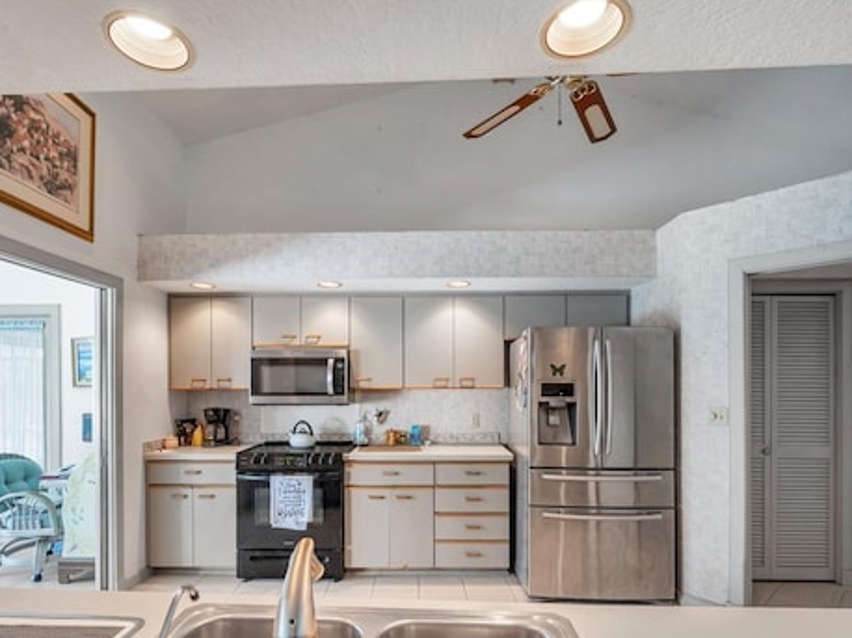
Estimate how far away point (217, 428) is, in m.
4.094
